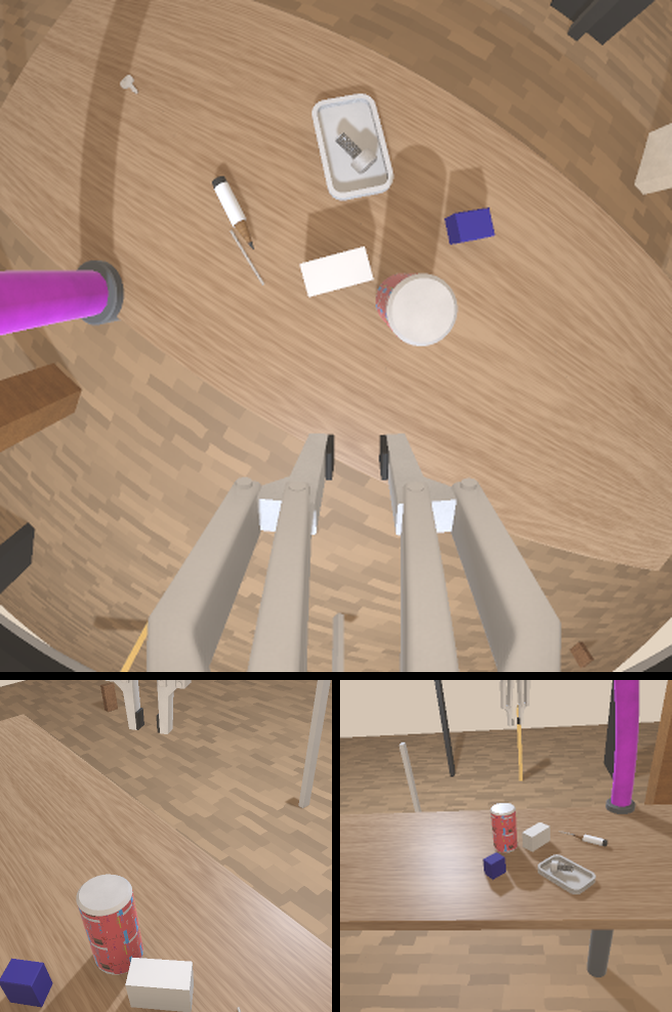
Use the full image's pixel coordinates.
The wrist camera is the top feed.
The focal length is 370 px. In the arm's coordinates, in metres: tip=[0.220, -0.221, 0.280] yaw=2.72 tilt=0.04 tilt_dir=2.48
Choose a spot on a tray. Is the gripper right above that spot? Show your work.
Tray: at (365, 133)
Spot straight below the gripper: (347, 328)
Gap right in the image: about 0.024 m
Gap up in the image: about 0.242 m
Image right, in the arm's axes = (cos(yaw), sin(yaw)) = (cos(2.72), sin(2.72)) = (-0.912, 0.409)
Image up, in the arm's axes = (-sin(yaw), cos(yaw)) = (-0.409, -0.912)
Move = gap right * image right + gap up * image up = 0.024 * (-0.912, 0.409) + 0.242 * (-0.409, -0.912) = (-0.121, -0.211) m
New position = tip + move = (0.220, -0.221) + (-0.121, -0.211) = (0.099, -0.432) m
Length of the move = sqrt((-0.121)^2 + (-0.211)^2) = 0.243 m
Lined up (within 0.02 m)? 0.243 >= 0.02, so no
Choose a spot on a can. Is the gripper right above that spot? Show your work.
Can: at (416, 307)
Spot straight below the gripper: (347, 328)
Gap right in the image: about 0.061 m
Gap up in the image: about 0.035 m
Image right, in the arm's axes = (cos(yaw), sin(yaw)) = (cos(2.72), sin(2.72)) = (-0.912, 0.409)
Image up, in the arm's axes = (-sin(yaw), cos(yaw)) = (-0.409, -0.912)
Move = gap right * image right + gap up * image up = 0.061 * (-0.912, 0.409) + 0.035 * (-0.409, -0.912) = (-0.070, -0.007) m
New position = tip + move = (0.220, -0.221) + (-0.070, -0.007) = (0.150, -0.228) m
Length of the move = sqrt((-0.070)^2 + (-0.007)^2) = 0.070 m
Lined up (within 0.02 m)? 0.070 >= 0.02, so no
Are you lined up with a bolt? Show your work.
Bolt: at (359, 156)
Spot straight below the gripper: (347, 328)
Gap right in the image: about 0.015 m
Gap up in the image: about 0.201 m
Image right, in the arm's axes = (cos(yaw), sin(yaw)) = (cos(2.72), sin(2.72)) = (-0.912, 0.409)
Image up, in the arm's axes = (-sin(yaw), cos(yaw)) = (-0.409, -0.912)
Move = gap right * image right + gap up * image up = 0.015 * (-0.912, 0.409) + 0.201 * (-0.409, -0.912) = (-0.096, -0.177) m
New position = tip + move = (0.220, -0.221) + (-0.096, -0.177) = (0.124, -0.398) m
Length of the move = sqrt((-0.096)^2 + (-0.177)^2) = 0.201 m
Lined up (within 0.02 m)? 0.201 >= 0.02, so no
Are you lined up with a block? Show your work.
Block: at (336, 272)
Spot straight below the gripper: (347, 328)
Gap right in the image: about -0.012 m
Gap up in the image: about 0.067 m
Image right, in the arm's axes = (cos(yaw), sin(yaw)) = (cos(2.72), sin(2.72)) = (-0.912, 0.409)
Image up, in the arm's axes = (-sin(yaw), cos(yaw)) = (-0.409, -0.912)
Move = gap right * image right + gap up * image up = -0.012 * (-0.912, 0.409) + 0.067 * (-0.409, -0.912) = (-0.016, -0.066) m
New position = tip + move = (0.220, -0.221) + (-0.016, -0.066) = (0.204, -0.287) m
Length of the move = sqrt((-0.016)^2 + (-0.066)^2) = 0.068 m
Lined up (within 0.02 m)? 0.068 >= 0.02, so no
